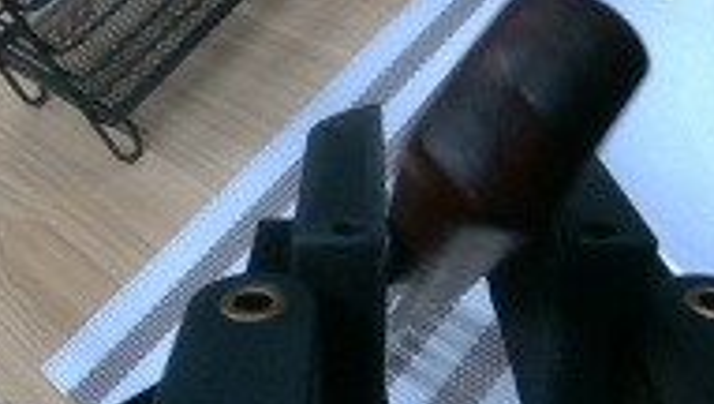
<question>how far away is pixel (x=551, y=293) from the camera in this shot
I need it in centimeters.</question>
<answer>Pixel (x=551, y=293) appears at a camera distance of 7.7 cm.</answer>
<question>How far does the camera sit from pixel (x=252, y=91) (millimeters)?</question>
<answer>Measured from the camera, pixel (x=252, y=91) is 308 mm away.</answer>
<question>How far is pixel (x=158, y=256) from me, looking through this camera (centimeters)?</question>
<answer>The camera sees pixel (x=158, y=256) at a depth of 27.2 cm.</answer>
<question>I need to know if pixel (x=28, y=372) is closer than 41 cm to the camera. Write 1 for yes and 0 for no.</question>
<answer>1</answer>
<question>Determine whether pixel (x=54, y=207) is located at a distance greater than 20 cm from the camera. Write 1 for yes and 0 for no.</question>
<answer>1</answer>
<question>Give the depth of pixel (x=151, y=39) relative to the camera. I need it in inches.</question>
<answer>The distance between the lens and pixel (x=151, y=39) is 13.3 in.</answer>
